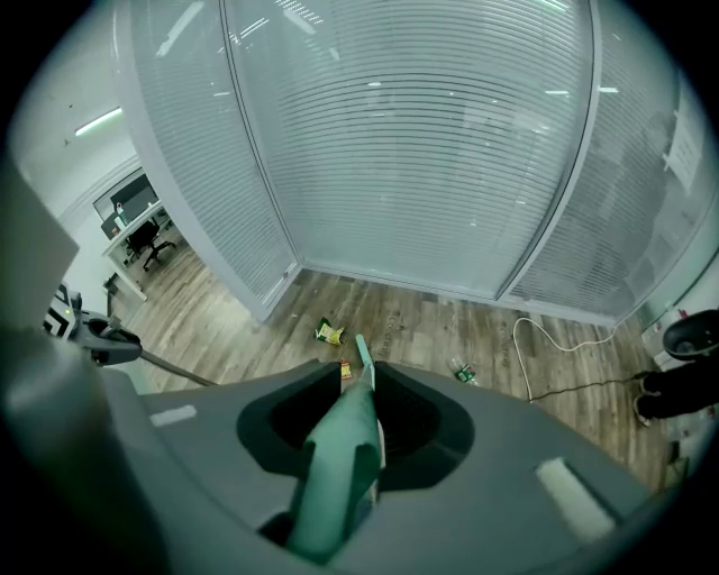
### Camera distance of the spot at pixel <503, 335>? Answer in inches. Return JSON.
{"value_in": 27.6}

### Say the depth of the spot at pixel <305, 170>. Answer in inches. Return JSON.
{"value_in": 25.4}

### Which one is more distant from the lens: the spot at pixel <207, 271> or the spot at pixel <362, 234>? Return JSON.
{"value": "spot at pixel <207, 271>"}

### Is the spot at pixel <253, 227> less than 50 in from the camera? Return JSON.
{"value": true}

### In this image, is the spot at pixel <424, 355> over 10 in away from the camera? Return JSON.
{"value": true}

